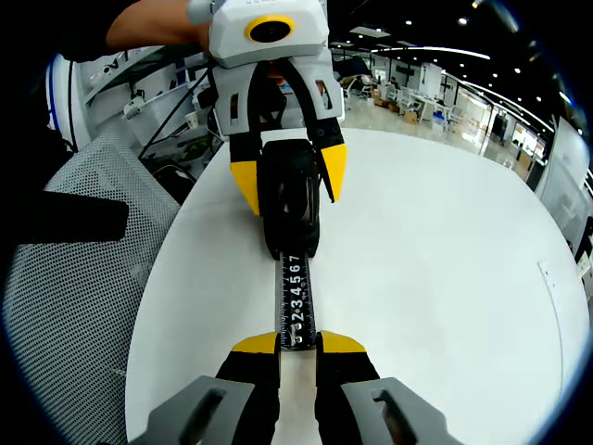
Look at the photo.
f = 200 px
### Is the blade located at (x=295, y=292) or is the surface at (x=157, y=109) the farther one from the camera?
The surface at (x=157, y=109).

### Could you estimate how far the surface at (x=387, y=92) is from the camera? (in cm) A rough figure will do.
324 cm.

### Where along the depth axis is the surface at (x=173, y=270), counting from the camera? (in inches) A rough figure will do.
7 in.

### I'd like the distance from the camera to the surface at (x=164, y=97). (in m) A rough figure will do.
0.67 m.

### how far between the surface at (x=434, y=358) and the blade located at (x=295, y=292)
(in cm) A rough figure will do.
13 cm.

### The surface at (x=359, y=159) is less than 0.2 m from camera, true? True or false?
False.

